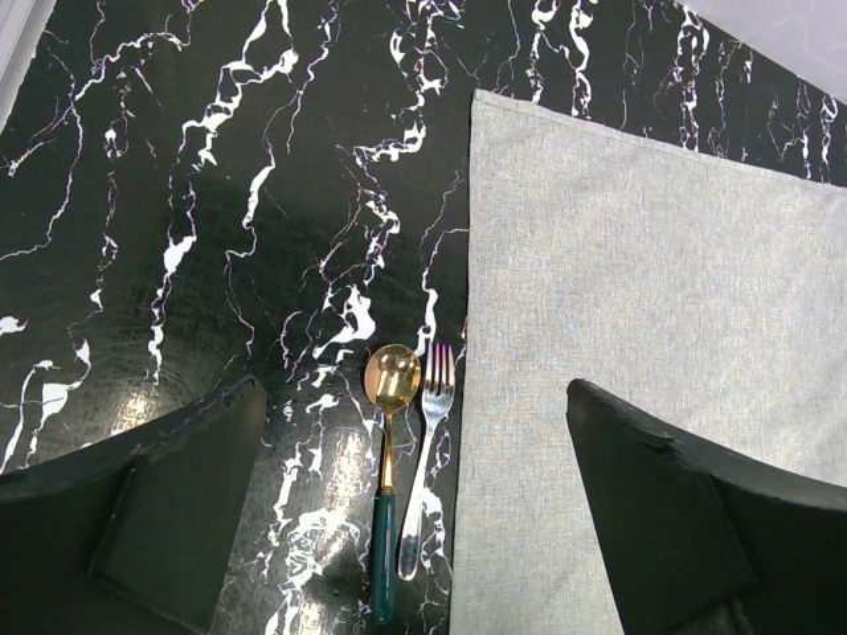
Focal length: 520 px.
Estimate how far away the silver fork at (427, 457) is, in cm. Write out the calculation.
Physical size ≈ 16.7 cm
Opposite edges: (408, 580), (445, 345)
Size in pixels = √((445 - 408)² + (580 - 345)²) = 238 px
Distance = focal length · physical size / size in pixels = 520 · 16.7 / 238 = 36.5 cm
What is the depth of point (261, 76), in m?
0.363
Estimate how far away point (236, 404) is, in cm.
12.4
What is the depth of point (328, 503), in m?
0.345
